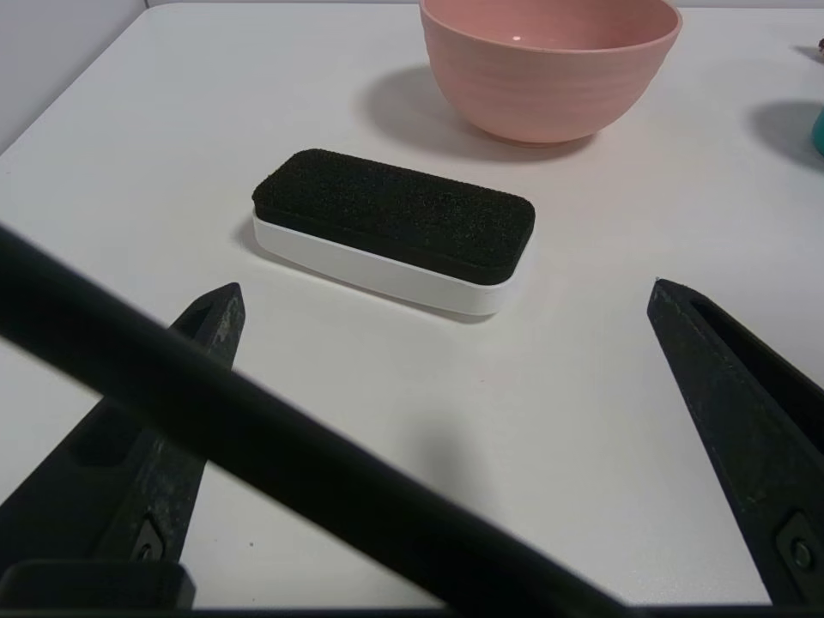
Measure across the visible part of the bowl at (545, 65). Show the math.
Actual size ≈ 12.1 cm
Opposite edges: (433, 72), (656, 72)
Size in pixels = 656 − 433 = 223 px
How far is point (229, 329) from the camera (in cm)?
11.3
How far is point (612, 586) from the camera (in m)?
0.16
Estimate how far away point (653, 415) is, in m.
0.21
